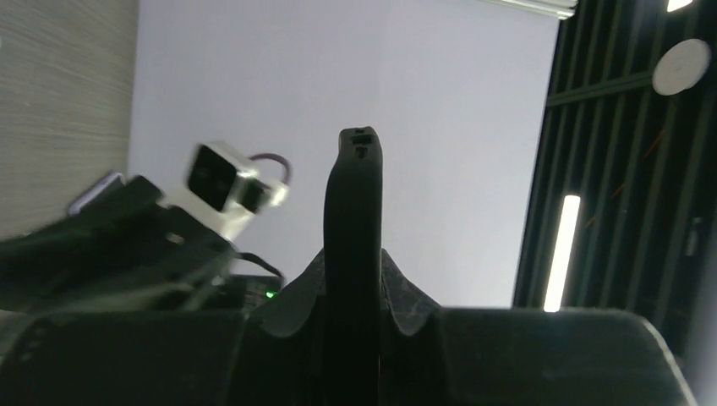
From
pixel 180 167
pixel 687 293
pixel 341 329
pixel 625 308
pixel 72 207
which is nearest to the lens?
pixel 341 329

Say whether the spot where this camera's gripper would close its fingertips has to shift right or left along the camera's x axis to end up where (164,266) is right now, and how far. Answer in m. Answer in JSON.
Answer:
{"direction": "left", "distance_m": 0.109}

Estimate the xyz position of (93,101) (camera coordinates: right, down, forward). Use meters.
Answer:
(-0.433, -0.166, 0.589)

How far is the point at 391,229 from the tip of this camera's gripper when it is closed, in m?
0.73

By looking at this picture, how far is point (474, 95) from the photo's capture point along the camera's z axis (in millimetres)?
872

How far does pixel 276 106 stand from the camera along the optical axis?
794 mm

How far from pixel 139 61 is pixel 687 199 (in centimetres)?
218.7

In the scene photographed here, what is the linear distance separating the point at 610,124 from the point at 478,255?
1.88 m

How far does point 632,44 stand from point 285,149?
7.478 feet

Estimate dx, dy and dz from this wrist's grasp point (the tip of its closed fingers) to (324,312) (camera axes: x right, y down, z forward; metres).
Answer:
(-0.005, 0.007, -0.065)

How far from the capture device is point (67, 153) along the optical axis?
0.54 m

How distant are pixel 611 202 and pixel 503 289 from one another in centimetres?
158.1

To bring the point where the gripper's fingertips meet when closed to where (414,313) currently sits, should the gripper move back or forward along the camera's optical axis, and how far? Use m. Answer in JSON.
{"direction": "back", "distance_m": 0.071}

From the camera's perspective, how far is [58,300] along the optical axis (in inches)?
6.40

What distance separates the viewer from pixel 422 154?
2.842ft

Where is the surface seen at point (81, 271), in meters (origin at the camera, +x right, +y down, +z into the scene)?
(-0.159, 0.039, 0.207)

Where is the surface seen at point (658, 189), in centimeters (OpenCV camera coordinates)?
(145.9, -6.8, 175.8)

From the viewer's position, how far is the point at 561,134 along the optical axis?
2.55 m

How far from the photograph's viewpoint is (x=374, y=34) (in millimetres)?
813

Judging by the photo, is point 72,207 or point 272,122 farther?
point 272,122

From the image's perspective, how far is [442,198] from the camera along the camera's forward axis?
34.97 inches

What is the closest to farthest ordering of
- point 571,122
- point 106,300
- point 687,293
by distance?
1. point 106,300
2. point 687,293
3. point 571,122

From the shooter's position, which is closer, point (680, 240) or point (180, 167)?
point (180, 167)

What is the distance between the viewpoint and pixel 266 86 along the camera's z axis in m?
0.79

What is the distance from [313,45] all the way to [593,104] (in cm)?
219.6

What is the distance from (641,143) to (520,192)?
1502mm

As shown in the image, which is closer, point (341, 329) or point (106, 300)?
point (341, 329)
